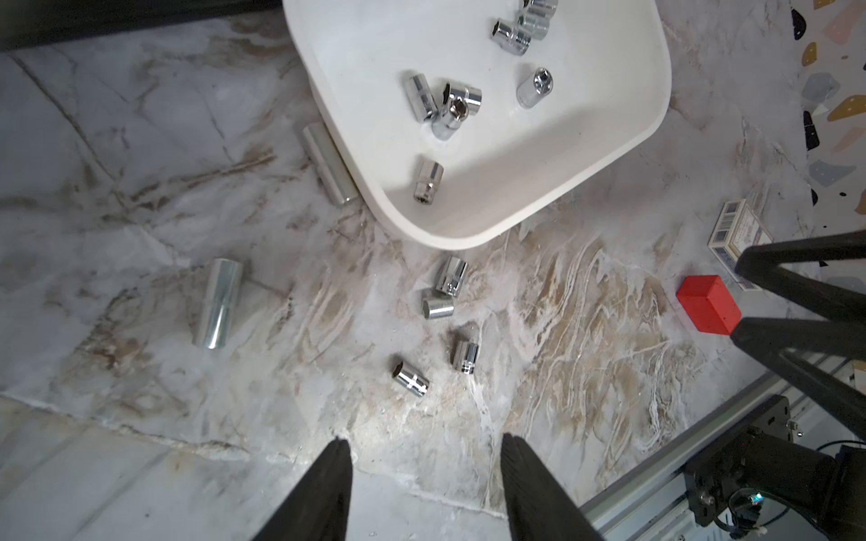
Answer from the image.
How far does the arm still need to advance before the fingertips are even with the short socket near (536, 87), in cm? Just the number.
21.0
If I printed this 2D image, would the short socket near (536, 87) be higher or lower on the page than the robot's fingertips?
higher
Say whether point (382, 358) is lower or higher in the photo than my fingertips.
higher
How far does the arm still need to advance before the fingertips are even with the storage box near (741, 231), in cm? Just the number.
26.1
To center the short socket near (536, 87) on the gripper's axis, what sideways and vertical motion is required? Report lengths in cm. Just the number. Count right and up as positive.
+8.4, +10.7
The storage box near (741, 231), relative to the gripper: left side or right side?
right
